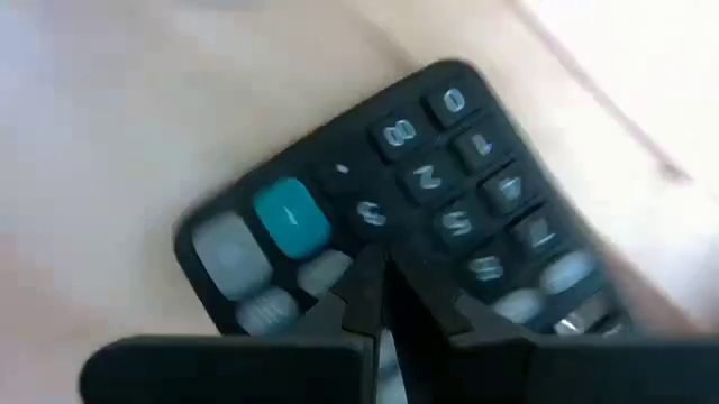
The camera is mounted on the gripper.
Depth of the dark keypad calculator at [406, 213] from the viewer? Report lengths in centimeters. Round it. Roughly 11 cm
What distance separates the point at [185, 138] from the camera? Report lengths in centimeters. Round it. Roughly 12 cm
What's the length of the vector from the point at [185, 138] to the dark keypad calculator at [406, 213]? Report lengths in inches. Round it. Roughly 3 in
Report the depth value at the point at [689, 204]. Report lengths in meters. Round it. Roughly 0.15 m
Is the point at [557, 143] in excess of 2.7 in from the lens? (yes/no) Yes
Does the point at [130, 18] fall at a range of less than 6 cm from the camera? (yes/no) No
